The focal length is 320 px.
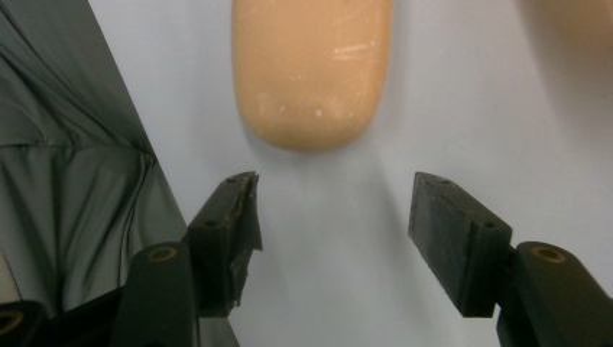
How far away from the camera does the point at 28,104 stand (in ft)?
0.636

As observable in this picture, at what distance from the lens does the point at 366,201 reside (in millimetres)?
138

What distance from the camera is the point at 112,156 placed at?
224 millimetres

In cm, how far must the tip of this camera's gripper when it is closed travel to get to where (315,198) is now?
2.8

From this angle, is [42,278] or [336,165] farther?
[42,278]

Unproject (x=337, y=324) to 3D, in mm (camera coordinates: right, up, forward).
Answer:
(15, -72, 149)

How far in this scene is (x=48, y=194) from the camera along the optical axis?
0.646 feet

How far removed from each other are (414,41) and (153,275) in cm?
12.4

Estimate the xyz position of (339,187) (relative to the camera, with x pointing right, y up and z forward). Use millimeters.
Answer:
(14, -6, 138)

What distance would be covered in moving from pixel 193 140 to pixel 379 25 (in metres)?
0.090

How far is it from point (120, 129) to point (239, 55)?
179 millimetres

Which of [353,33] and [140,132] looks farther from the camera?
[140,132]

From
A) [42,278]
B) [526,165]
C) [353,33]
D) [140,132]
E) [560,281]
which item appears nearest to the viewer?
[560,281]

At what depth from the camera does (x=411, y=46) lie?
0.127m

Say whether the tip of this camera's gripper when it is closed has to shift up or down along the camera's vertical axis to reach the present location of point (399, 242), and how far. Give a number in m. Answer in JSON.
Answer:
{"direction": "down", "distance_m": 0.024}

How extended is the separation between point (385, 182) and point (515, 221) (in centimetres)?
5.8

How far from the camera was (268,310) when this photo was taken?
15.0 centimetres

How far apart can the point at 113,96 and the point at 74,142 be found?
0.044 m

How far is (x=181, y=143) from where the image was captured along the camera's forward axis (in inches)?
5.56

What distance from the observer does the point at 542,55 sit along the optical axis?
0.408ft

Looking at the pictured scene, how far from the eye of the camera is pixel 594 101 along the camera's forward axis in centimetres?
12.5

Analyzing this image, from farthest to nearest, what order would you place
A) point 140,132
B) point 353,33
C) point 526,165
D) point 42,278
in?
point 140,132 > point 42,278 > point 526,165 > point 353,33

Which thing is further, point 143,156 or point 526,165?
point 143,156

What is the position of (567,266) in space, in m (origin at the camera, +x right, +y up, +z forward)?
(0.051, -0.018, 0.061)

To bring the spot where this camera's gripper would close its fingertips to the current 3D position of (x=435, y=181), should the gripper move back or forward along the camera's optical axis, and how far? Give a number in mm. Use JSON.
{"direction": "back", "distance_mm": 20}

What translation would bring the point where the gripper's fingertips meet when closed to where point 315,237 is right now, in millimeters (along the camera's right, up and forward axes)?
(-4, -23, 30)

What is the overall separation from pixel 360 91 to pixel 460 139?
0.056 m
